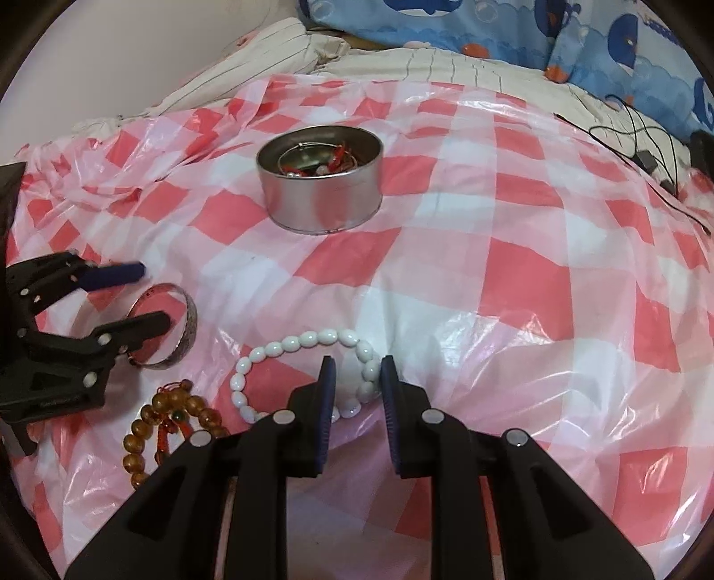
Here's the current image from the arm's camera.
**the depth at pixel (305, 522), in cm? Format: JSON**
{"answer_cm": 7.8}

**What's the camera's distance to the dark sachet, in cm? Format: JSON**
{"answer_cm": null}

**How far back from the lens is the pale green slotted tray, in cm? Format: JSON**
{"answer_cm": null}

**distance from camera to the round metal tin, in cm? Format: JSON**
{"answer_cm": 15.6}

